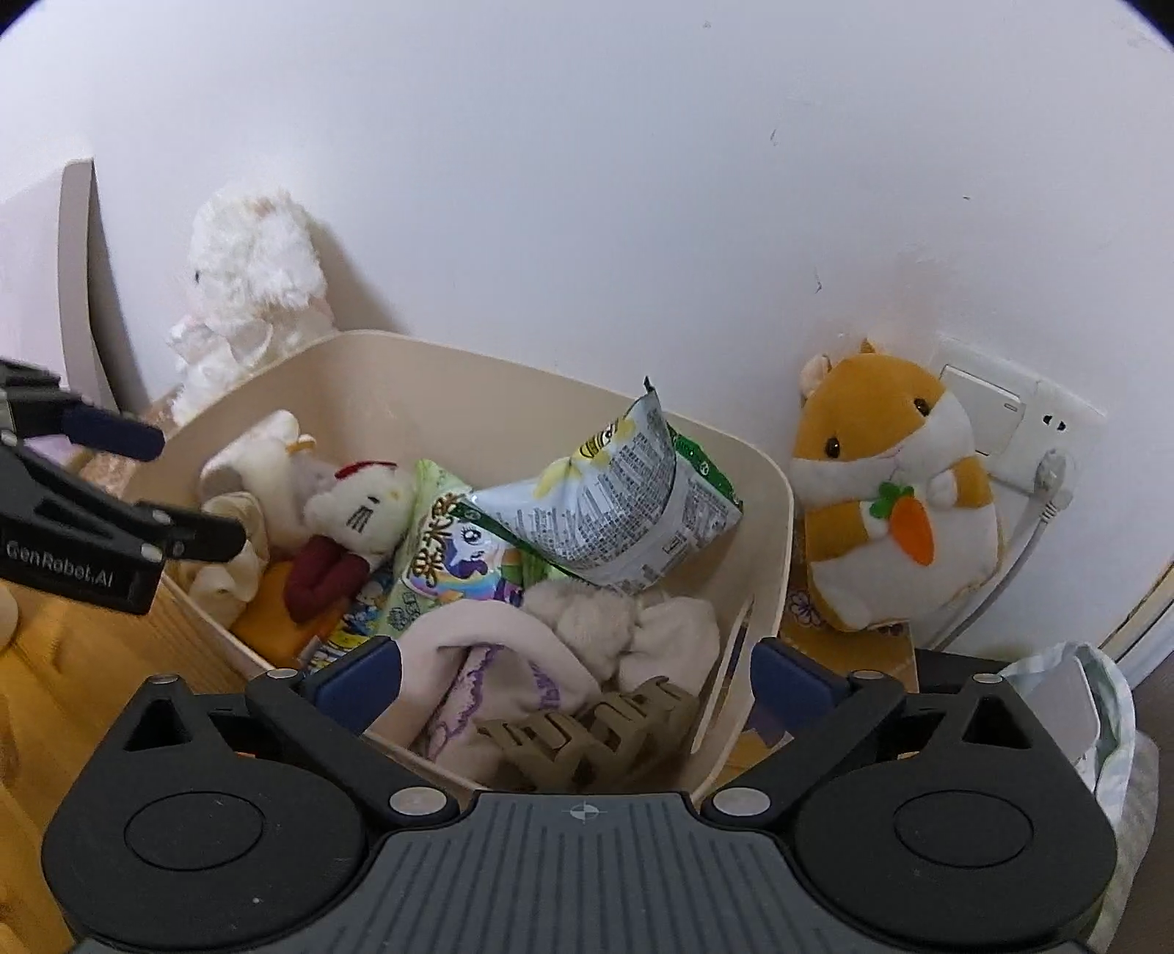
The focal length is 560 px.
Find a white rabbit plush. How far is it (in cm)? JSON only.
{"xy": [249, 271], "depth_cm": 27.4}
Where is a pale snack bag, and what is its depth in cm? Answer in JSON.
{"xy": [616, 505], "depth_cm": 20.6}
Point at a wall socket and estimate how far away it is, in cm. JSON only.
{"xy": [1028, 418], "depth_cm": 27.8}
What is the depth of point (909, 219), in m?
0.237
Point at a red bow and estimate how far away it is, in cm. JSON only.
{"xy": [351, 469], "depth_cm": 29.0}
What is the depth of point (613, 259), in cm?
30.7
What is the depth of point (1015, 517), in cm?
32.6
